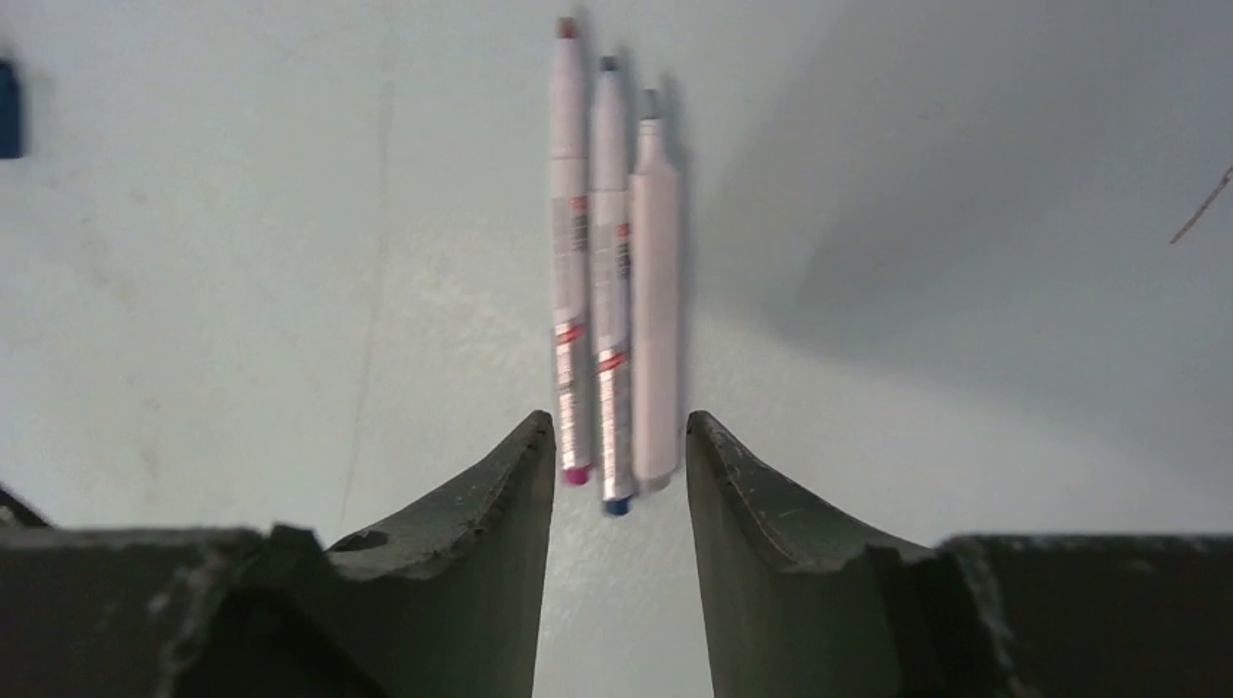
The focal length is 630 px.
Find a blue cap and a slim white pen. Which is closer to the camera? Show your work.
Blue cap: at (618, 505), depth ≈ 19.7 cm
Slim white pen: at (656, 181), depth ≈ 16.2 cm
Depths: 16.2 < 19.7
Closer: slim white pen
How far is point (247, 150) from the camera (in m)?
0.22
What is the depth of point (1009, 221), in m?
0.14
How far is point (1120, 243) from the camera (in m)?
0.13
